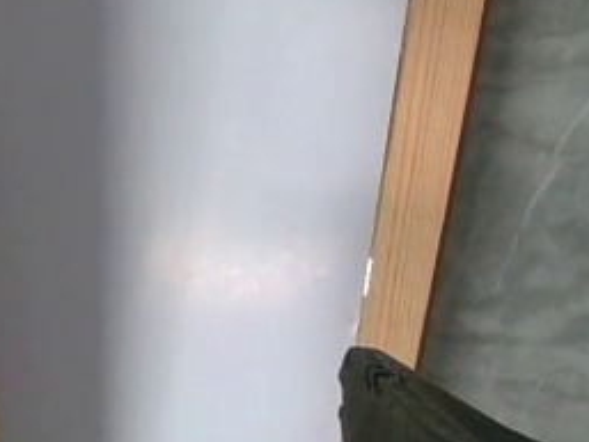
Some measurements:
Input: What's the camera depth reading for pixel x=500, y=237 (centimeters)? Answer in JSON.
Output: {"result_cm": 25.0}
Input: What's the camera depth reading for pixel x=1, y=424 (centimeters)? Answer in JSON.
Output: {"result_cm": 31.1}
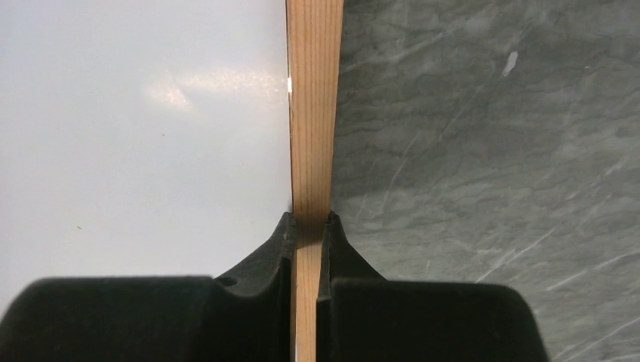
Input: What's the camera depth reading for pixel x=103, y=256 (centimeters)? Answer in JSON.
Output: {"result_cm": 19.3}
Input: What's the camera depth reading for pixel x=207, y=164 (centimeters)? Answer in JSON.
Output: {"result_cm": 15.1}
